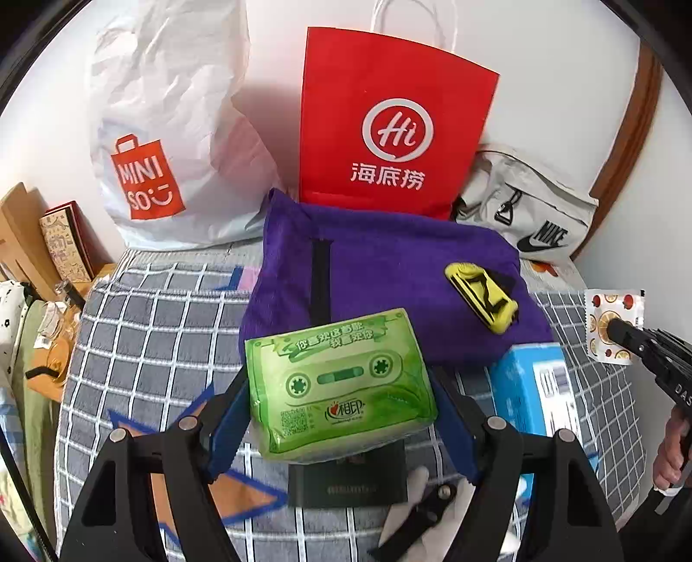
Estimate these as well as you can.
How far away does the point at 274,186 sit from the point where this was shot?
It's about 12.2 inches away.
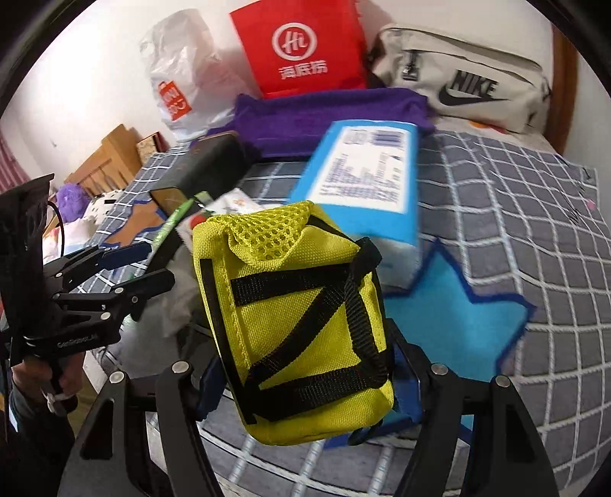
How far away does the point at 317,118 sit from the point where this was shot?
It's about 14.1 inches away.
